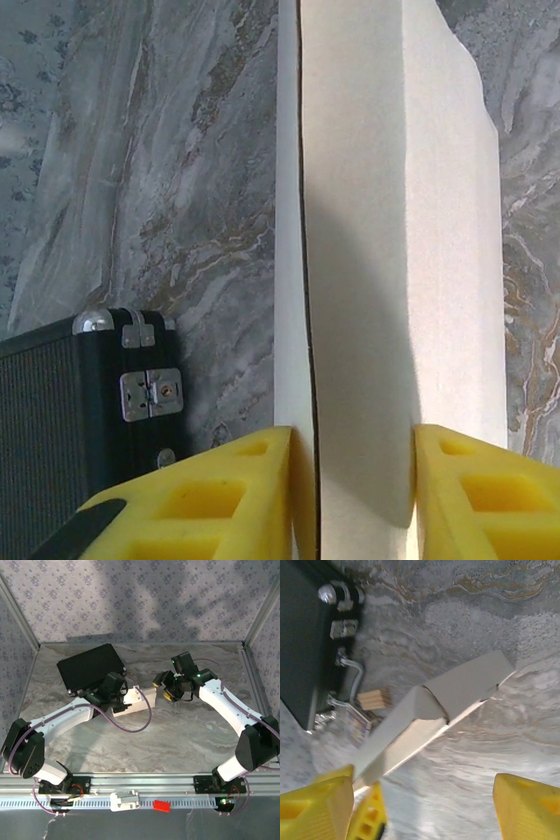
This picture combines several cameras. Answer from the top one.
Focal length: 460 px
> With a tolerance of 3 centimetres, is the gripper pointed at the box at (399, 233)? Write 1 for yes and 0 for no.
0
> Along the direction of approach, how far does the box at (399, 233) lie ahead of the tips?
1.4 centimetres
